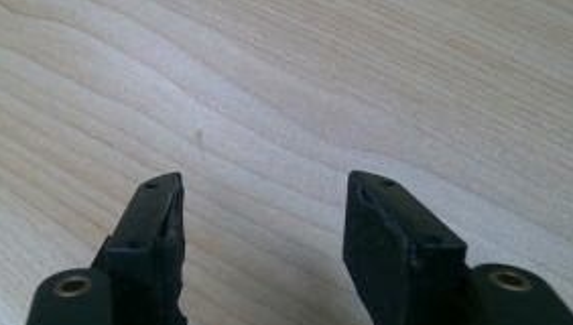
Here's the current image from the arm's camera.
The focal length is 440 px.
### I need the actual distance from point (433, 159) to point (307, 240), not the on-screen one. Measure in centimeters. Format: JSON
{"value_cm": 4.7}

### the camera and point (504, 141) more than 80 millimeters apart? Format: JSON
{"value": true}

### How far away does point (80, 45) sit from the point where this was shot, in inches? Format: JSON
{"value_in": 6.1}

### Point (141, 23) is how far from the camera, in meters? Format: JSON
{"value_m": 0.161}

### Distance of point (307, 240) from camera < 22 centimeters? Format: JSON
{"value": true}

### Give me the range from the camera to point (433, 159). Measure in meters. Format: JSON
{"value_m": 0.142}

